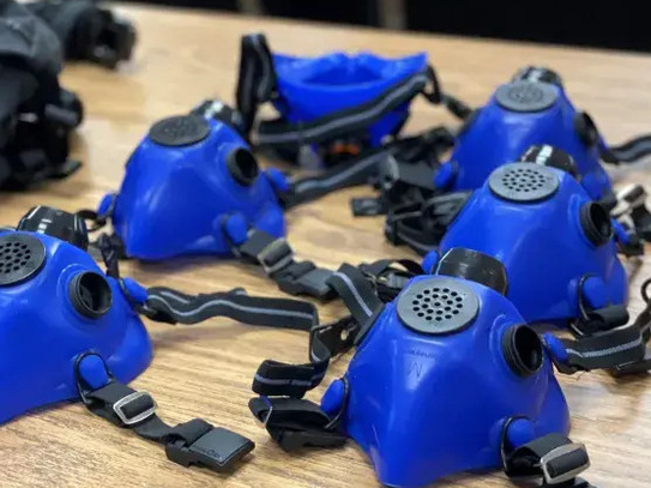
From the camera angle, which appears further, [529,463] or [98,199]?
[98,199]

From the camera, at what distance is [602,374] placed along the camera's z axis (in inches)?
34.1

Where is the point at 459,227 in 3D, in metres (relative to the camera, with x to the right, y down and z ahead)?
(0.11, -0.01, 0.92)

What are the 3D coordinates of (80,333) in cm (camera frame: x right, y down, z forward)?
(-19, 7, 85)

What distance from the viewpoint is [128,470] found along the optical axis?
0.78 m

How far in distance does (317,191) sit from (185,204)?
0.18 meters

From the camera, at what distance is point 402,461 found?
738 mm

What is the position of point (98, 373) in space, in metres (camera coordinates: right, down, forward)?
(-0.18, 0.10, 0.84)

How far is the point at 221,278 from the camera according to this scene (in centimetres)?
102

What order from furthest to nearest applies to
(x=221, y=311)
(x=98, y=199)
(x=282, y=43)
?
1. (x=282, y=43)
2. (x=98, y=199)
3. (x=221, y=311)

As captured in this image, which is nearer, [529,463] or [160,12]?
[529,463]

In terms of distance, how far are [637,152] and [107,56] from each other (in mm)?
698

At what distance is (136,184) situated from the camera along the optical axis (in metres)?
1.03

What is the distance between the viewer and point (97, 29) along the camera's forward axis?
1.43m

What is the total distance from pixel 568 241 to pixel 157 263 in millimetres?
391

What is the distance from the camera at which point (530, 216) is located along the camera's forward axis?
89cm

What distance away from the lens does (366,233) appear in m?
1.08

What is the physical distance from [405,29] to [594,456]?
139 cm

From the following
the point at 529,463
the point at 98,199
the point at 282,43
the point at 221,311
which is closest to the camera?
the point at 529,463

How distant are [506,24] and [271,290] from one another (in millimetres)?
1123

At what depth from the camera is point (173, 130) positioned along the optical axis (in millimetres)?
1048

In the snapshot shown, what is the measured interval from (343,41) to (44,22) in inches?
15.7

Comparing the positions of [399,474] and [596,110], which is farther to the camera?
[596,110]
